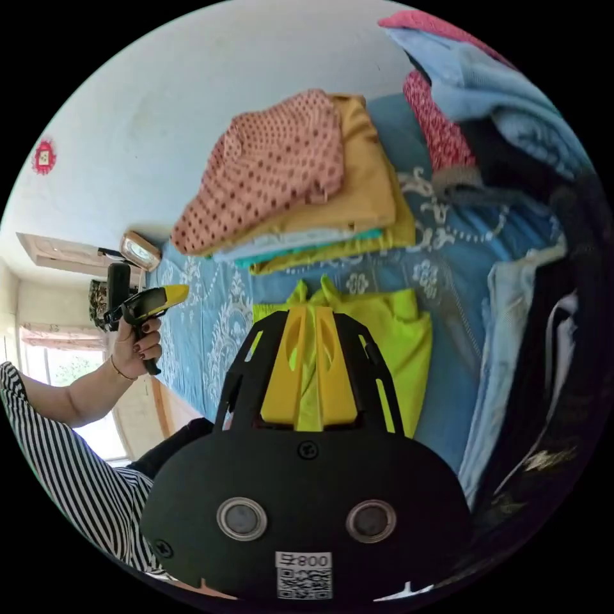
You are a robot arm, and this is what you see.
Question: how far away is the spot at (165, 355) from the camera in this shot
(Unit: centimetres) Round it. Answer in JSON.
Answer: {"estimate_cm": 97}

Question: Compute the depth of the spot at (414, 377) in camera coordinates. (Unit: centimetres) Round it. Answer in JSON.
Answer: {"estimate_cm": 27}

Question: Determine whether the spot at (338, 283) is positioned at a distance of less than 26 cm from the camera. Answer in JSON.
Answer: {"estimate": false}

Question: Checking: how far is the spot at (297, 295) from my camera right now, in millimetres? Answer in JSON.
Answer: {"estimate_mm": 415}

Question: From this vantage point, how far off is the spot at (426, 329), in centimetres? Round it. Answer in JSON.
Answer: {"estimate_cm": 26}

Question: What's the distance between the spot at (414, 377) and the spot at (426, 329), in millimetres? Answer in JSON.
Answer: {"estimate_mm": 89}

